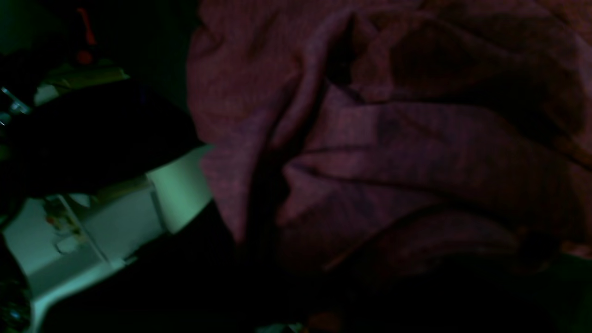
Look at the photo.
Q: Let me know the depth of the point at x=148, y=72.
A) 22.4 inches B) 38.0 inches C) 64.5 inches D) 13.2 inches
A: D
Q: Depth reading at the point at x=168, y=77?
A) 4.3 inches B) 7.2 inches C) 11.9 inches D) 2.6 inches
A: C
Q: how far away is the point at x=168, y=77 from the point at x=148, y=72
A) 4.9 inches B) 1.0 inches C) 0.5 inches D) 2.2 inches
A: D
